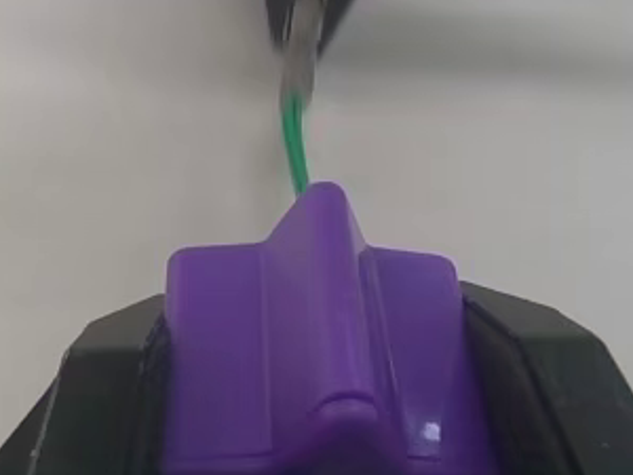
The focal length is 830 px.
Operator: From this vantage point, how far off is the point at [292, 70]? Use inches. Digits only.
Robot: 5
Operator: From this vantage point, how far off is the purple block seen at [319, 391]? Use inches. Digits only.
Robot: 3
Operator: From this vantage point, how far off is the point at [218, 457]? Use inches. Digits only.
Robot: 3
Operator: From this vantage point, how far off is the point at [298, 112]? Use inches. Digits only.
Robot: 5
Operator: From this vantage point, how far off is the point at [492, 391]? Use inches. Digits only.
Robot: 3
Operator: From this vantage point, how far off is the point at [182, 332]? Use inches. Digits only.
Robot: 3
